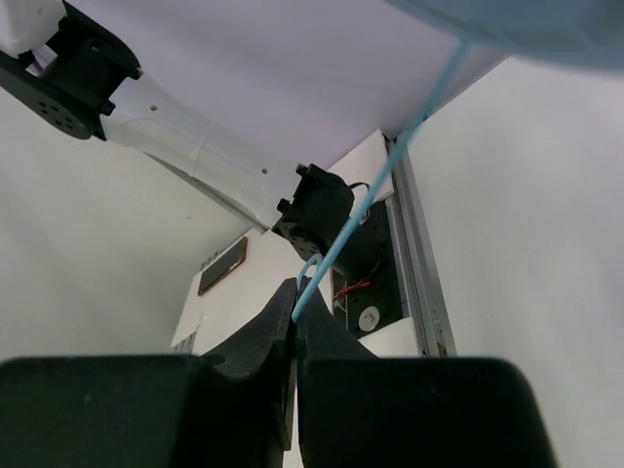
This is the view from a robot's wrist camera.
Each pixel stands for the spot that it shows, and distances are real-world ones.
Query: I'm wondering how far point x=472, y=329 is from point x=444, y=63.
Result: 435 mm
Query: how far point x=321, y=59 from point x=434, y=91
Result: 181 mm
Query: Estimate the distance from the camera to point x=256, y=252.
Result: 777 mm
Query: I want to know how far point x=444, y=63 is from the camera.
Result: 590 mm
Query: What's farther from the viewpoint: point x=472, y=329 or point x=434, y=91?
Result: Point x=434, y=91
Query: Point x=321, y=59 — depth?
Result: 602 mm
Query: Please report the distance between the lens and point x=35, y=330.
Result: 1125 mm
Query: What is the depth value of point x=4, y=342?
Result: 1140 mm
